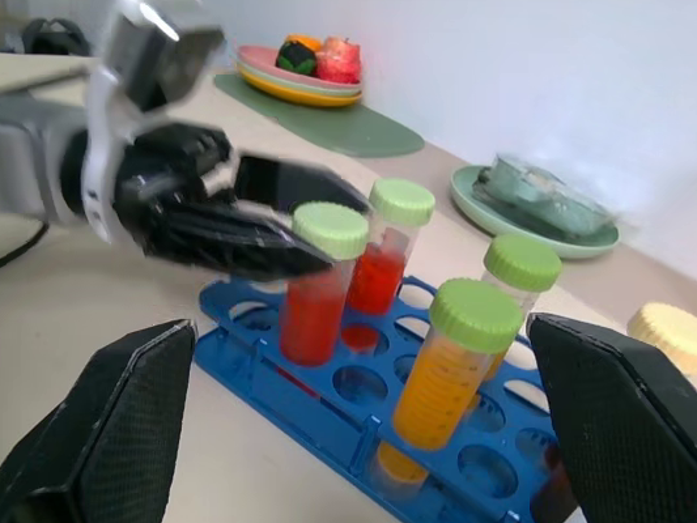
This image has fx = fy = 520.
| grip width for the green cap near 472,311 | 3.1 cm. |
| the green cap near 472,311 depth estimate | 18.6 cm. |
